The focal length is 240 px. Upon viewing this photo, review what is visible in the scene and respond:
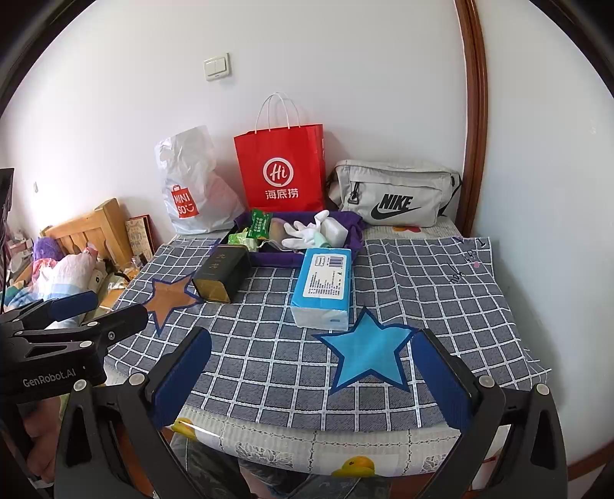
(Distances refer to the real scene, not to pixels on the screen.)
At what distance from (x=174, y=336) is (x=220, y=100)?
0.688m

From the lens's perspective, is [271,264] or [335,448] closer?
[335,448]

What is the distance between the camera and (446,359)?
0.259ft

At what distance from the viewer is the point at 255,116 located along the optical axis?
2.037 feet

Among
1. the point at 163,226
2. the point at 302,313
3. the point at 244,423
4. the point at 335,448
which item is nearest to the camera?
the point at 335,448

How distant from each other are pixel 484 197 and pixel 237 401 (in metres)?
0.837

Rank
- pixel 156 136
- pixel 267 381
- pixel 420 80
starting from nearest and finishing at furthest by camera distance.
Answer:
pixel 267 381 < pixel 420 80 < pixel 156 136

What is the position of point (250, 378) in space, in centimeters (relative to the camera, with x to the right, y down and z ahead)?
(-9.2, 17.6, 31.7)

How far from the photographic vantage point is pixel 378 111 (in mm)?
585

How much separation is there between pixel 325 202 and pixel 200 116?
51.9 centimetres

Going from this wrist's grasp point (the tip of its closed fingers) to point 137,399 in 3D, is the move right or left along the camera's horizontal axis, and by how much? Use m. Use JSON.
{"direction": "left", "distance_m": 0.059}

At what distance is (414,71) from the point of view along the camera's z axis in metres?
0.488

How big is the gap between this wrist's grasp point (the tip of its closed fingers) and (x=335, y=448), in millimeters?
220

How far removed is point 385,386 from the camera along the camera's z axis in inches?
11.26

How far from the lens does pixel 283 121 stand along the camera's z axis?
2.053 feet

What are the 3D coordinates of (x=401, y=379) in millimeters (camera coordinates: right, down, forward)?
(128, 169, 292)

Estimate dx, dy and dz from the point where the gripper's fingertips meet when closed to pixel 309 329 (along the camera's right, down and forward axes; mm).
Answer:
(-6, 79, 259)

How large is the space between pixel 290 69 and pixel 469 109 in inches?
22.35

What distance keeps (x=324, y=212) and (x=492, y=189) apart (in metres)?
0.527

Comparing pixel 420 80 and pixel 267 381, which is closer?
pixel 267 381

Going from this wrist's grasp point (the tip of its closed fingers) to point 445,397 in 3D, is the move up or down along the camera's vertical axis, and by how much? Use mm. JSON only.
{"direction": "down", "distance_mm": 17}

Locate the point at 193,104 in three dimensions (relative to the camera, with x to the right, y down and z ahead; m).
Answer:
(-0.398, -0.524, 0.591)

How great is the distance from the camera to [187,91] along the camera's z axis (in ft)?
1.842

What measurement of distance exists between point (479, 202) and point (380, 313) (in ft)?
1.878

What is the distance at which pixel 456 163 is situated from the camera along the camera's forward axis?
63.8 centimetres

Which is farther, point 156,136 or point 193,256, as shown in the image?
point 156,136

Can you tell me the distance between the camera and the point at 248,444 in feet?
0.766
